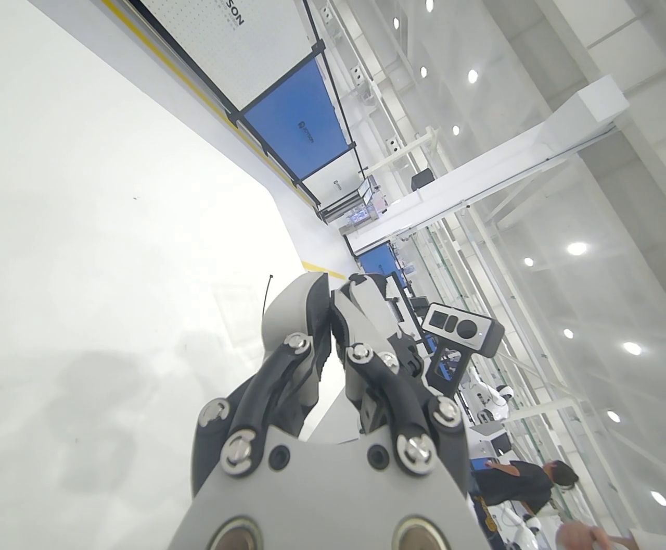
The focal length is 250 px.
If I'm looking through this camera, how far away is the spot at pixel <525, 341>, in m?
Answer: 3.94
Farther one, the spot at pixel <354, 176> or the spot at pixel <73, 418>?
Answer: spot at pixel <354, 176>
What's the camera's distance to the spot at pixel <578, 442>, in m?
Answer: 3.51
